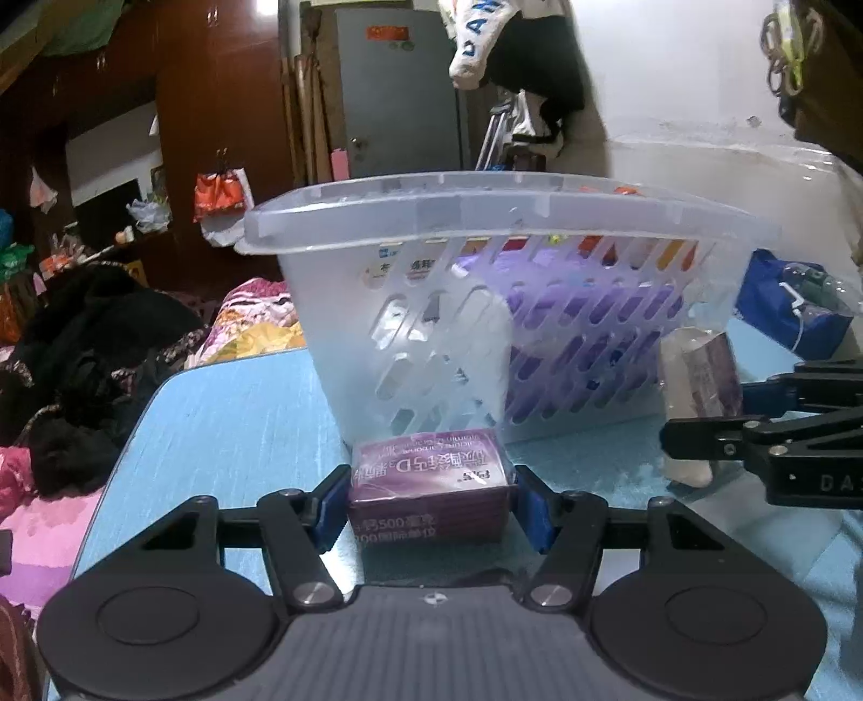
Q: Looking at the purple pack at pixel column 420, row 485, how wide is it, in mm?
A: A grasp on the purple pack at pixel column 420, row 485 requires a jaw opening of about 51 mm.
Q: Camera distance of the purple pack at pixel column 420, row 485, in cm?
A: The z-distance from the camera to the purple pack at pixel column 420, row 485 is 12.6 cm.
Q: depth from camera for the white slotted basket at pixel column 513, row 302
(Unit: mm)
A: Relative to the camera, the white slotted basket at pixel column 513, row 302 sits at a depth of 165 mm.
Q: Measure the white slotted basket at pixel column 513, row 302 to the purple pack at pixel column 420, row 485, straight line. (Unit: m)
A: Straight-line distance, the white slotted basket at pixel column 513, row 302 to the purple pack at pixel column 420, row 485: 0.086 m.
